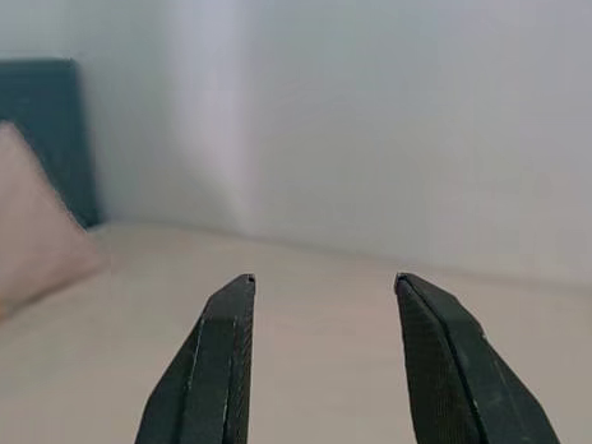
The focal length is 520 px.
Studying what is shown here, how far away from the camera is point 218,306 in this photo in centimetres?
8.9

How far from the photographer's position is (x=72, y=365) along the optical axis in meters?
0.81

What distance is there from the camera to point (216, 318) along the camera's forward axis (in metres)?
0.09

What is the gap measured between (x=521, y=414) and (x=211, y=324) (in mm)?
48

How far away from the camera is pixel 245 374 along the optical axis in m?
0.08

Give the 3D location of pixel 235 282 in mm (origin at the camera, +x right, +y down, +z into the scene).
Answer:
(-12, 12, 99)

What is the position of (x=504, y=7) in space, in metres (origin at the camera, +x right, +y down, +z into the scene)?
(0.355, -0.367, 0.892)

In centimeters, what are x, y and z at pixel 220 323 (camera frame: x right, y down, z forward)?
(-1.3, 1.7, 8.5)

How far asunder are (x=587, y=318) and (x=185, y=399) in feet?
3.19

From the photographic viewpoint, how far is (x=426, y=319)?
9.2cm

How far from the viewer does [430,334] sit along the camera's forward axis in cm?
8.9

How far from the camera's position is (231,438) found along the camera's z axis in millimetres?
70

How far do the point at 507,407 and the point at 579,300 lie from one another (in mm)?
1002

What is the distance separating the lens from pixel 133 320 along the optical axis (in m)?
0.91

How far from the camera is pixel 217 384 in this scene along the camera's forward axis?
2.93 inches
